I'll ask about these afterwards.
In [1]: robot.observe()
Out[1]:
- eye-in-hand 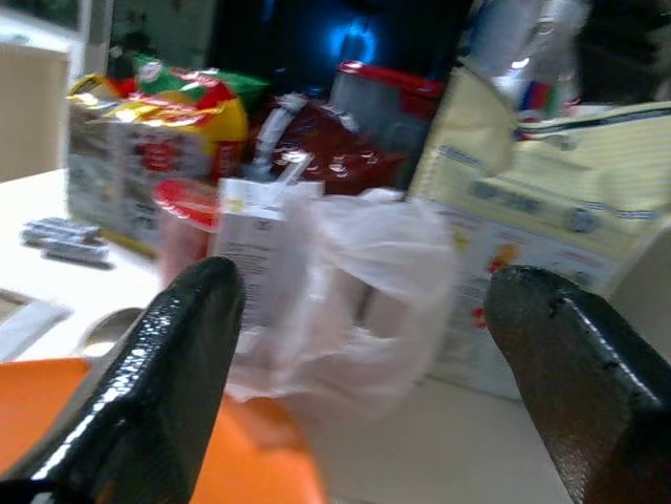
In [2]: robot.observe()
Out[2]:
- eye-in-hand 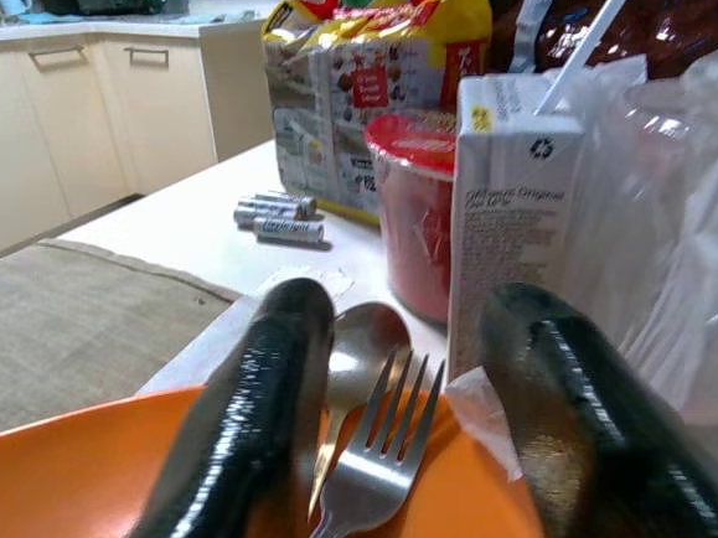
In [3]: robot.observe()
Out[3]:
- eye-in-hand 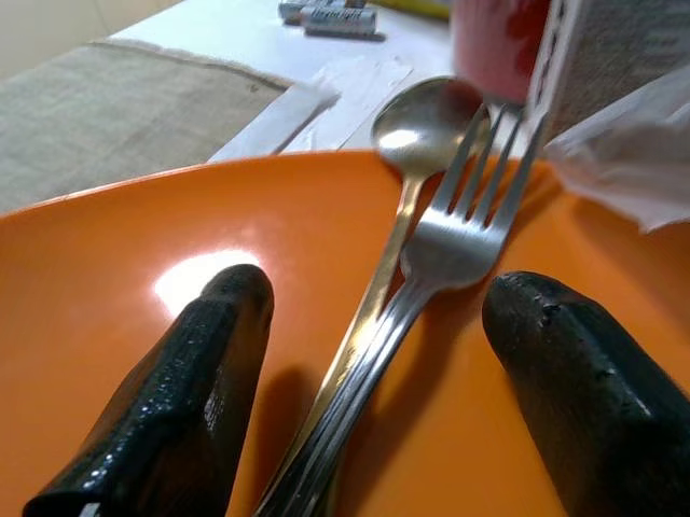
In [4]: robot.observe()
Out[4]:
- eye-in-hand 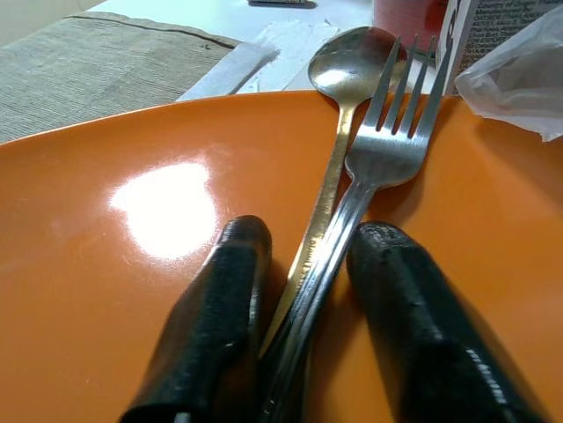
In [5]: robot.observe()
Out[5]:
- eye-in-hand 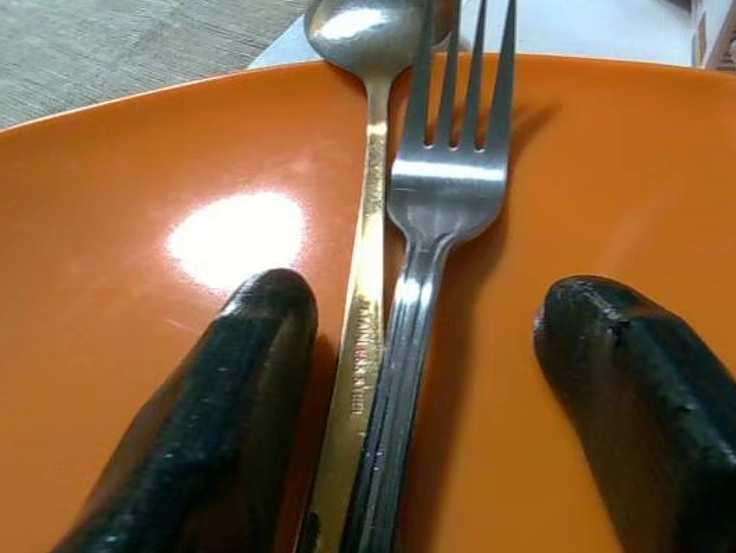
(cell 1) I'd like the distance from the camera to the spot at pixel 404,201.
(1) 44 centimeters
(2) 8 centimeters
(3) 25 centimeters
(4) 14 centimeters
3
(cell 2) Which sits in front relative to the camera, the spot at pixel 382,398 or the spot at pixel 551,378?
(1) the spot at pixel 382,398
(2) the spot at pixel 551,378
2
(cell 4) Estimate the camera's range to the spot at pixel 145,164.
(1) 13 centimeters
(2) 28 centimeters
1
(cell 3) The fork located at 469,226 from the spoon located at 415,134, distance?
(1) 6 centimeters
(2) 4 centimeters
2
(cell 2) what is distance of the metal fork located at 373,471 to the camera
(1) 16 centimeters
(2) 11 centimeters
1
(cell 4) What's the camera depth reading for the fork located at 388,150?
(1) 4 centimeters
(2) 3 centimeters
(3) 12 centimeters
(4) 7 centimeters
3
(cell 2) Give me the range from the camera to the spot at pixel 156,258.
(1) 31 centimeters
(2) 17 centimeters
1
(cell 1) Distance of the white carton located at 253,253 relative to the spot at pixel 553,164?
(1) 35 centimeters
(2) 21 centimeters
2
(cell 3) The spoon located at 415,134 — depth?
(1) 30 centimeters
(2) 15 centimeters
2
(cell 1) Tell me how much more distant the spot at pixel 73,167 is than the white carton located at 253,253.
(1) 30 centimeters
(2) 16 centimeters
2
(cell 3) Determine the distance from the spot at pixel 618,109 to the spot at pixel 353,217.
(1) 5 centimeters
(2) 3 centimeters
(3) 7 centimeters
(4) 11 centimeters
3
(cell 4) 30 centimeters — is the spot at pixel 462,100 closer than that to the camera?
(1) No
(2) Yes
2
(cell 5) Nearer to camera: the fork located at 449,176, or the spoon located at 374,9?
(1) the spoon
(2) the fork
2
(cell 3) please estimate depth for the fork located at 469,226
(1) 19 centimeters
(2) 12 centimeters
2
